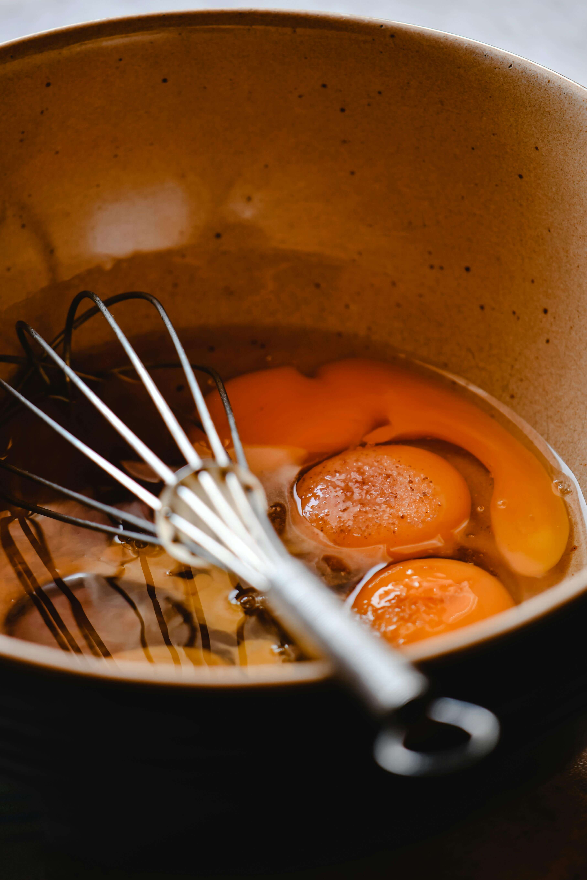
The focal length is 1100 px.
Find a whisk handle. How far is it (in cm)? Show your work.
Pixel: (379, 678)
Edge pixels: (274, 575), (471, 764)
Size in the image = √((471 - 274)² + (764 - 575)²) = 273 px
Physical size ≈ 5.0 cm
Depth = focal length × physical size / size in the image = 1100 × 5.0 / 273 = 20.1 cm
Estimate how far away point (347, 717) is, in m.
0.196
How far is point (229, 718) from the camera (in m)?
0.196
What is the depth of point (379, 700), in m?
0.188
